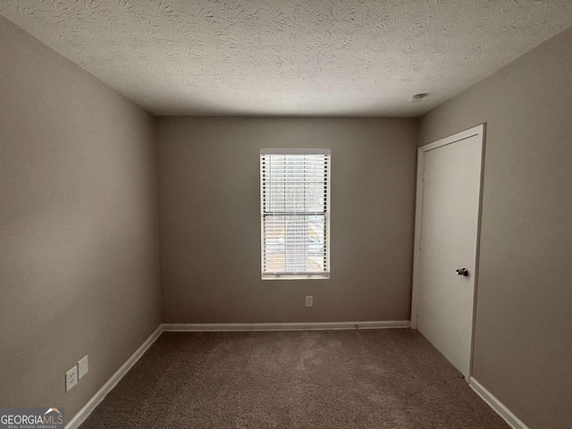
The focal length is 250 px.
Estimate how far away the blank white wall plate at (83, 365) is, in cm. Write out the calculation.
Edge pixels: (86, 355), (79, 379)
Real size ≈ 17.3 cm
Size in the image = √((86 - 79)² + (379 - 355)²) = 25 px
Distance from the camera = focal length · real size / size in the image = 250 · 17.3 / 25 = 173.0 cm
